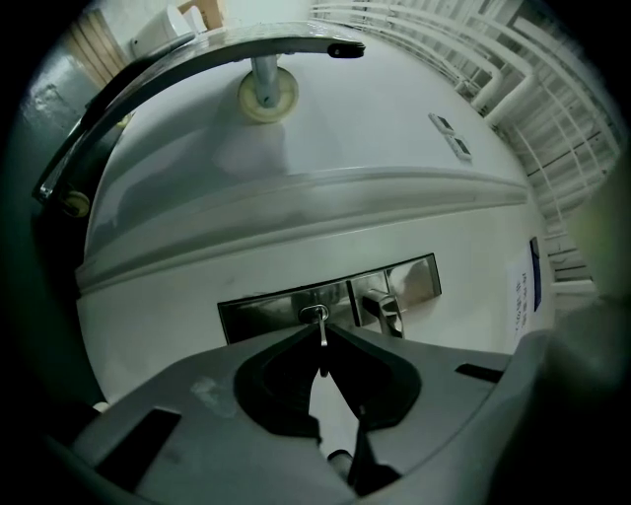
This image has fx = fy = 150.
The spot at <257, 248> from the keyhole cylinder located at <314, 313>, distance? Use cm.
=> 11.2
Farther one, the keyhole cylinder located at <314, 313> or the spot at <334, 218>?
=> spot at <334, 218>
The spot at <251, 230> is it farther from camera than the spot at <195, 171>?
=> Nope.
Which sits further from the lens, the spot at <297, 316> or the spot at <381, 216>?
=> spot at <381, 216>
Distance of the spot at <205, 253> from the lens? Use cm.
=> 18.7
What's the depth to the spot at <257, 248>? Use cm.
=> 19.2
